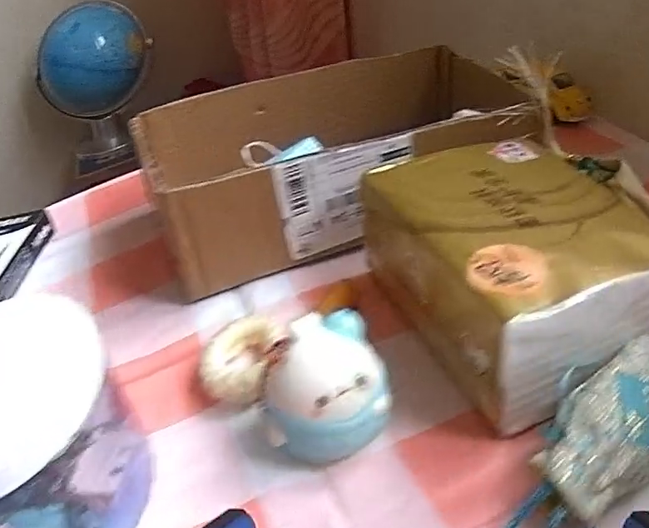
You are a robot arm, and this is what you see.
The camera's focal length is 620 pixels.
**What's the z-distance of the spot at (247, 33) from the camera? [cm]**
About 95.5 cm.

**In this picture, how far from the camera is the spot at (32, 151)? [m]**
About 1.193 m.

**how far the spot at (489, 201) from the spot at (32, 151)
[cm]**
About 118.4 cm.

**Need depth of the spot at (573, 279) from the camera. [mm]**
About 207 mm.

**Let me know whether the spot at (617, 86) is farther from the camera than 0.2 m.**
Yes.

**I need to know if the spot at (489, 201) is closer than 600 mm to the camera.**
Yes.

